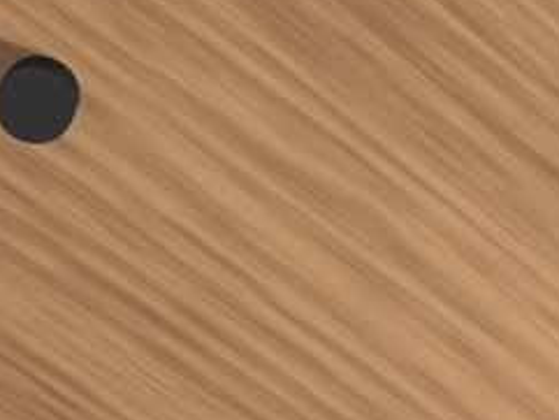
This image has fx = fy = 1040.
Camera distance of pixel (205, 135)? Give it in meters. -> 0.372 m
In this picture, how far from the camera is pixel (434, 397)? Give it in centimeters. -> 42.0 cm
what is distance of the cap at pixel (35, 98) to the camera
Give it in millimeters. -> 347 mm
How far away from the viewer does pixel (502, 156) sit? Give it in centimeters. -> 38.1 cm
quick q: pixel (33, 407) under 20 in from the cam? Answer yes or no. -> yes
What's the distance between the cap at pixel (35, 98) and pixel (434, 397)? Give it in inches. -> 7.8 in
